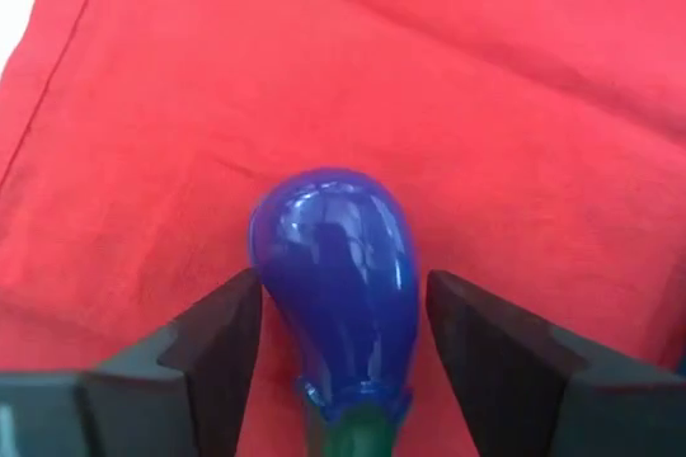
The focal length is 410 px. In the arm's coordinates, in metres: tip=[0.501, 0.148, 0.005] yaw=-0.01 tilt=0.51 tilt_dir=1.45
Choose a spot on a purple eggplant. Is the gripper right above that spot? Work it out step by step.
Purple eggplant: at (337, 279)
Spot straight below the gripper: (338, 295)
Gap right in the image ≈ -0.003 m
Gap up in the image ≈ 0.004 m
Image right, in the arm's axes = (cos(yaw), sin(yaw)) = (cos(-0.01), sin(-0.01)) = (1.000, -0.010)
Image up, in the arm's axes = (-sin(yaw), cos(yaw)) = (0.010, 1.000)
Move = gap right · image right + gap up · image up = -0.003 · (1.000, -0.010) + 0.004 · (0.010, 1.000) = (-0.003, 0.004) m
Goal = tip + move = (0.501, 0.148) + (-0.003, 0.004) = (0.498, 0.152) m
Length of the move = √((-0.003)² + 0.004²) = 0.005 m
Lined up (within 0.02 m)? 0.005 < 0.02, so yes
